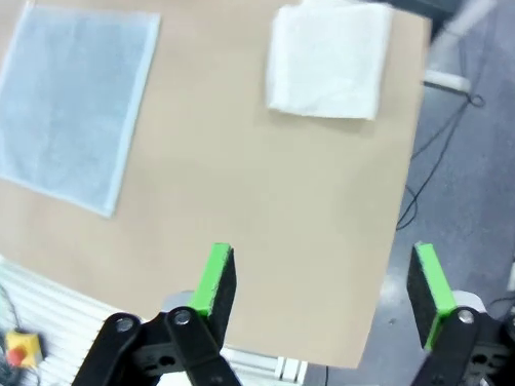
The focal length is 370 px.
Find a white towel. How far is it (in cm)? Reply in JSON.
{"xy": [326, 60], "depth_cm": 55.5}
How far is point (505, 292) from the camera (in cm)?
145.9
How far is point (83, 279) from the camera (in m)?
0.52
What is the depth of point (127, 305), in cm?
52.3
